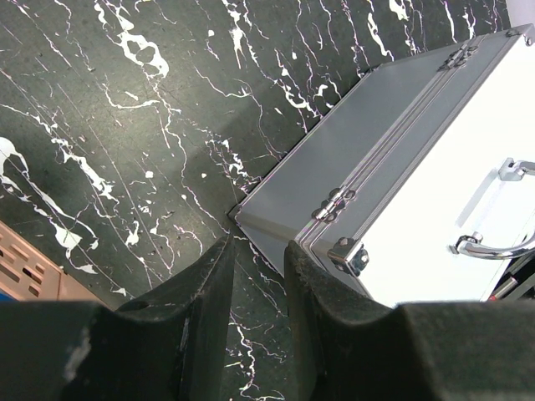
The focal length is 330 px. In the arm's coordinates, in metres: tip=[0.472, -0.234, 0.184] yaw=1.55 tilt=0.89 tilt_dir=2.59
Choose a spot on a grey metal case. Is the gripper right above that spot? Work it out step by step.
Grey metal case: at (326, 194)
Spot straight below the gripper: (162, 203)
Error right in the picture: about 0.094 m
Error up in the picture: about 0.012 m
Picture right, in the arm's axes = (cos(yaw), sin(yaw)) = (cos(1.55), sin(1.55)) = (0.021, 1.000)
Picture up, in the arm's axes = (-sin(yaw), cos(yaw)) = (-1.000, 0.021)
Move = error right * picture right + error up * picture up = 0.094 * (0.021, 1.000) + 0.012 * (-1.000, 0.021) = (-0.010, 0.094) m
Target = tip + move = (0.472, -0.234) + (-0.010, 0.094) = (0.462, -0.140) m
Distance to move = sqrt((-0.010)^2 + 0.094^2) = 0.095 m
Lined up (within 0.02 m)? 0.095 >= 0.02, so no
